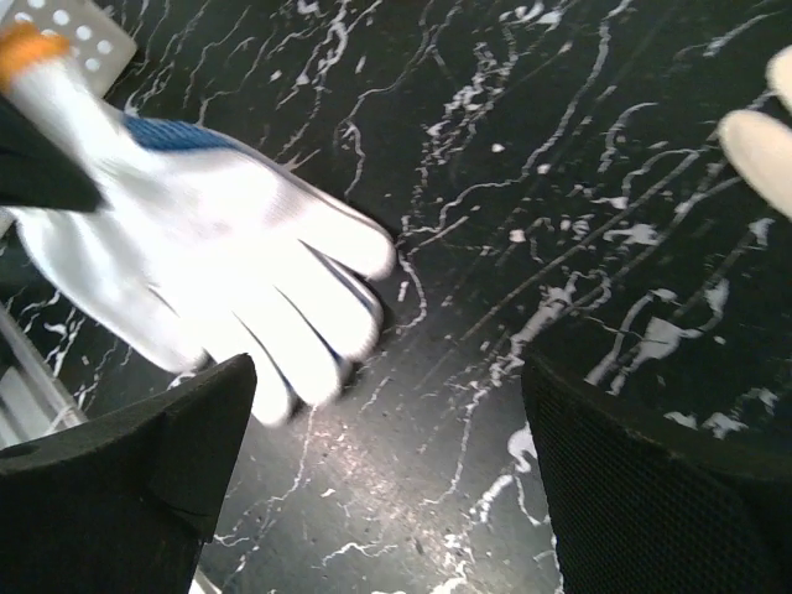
How far should the end effector advance along its axis to be level with the glove at 213,254?
Answer: Around 99 mm
If you want to line up with the glove at 213,254, is it a left or a right move?
Answer: Left
